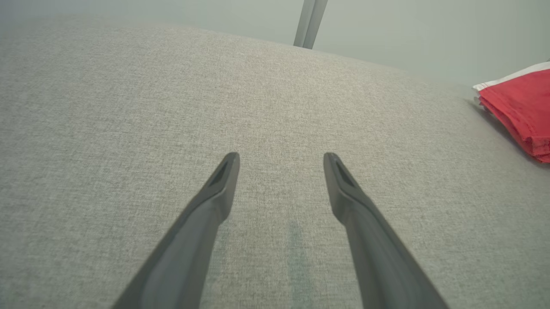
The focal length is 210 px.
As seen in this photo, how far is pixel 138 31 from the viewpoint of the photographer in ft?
0.947

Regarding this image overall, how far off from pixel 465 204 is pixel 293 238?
6.51 inches

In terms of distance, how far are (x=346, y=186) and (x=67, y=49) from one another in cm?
32.7

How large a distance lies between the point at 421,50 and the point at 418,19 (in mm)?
114

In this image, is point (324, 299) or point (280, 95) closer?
point (324, 299)

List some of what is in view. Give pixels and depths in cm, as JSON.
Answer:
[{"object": "pale wall", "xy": [171, 13], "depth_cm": 59.7}]

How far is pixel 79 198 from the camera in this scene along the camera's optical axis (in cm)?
12.3

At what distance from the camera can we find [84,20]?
0.959ft

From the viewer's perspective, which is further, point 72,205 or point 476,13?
point 476,13

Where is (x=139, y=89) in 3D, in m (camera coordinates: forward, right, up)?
(0.195, -0.129, 0.054)

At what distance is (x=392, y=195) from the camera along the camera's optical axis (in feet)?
0.562

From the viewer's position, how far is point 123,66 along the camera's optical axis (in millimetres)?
217

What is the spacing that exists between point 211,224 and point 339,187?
50 mm

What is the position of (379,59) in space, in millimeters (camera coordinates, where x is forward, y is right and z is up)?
(747, 370, 314)

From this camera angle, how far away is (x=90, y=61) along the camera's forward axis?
0.214 metres

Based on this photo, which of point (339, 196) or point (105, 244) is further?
point (105, 244)

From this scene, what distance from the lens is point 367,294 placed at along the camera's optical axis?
61 millimetres

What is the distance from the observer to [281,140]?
18.6 centimetres
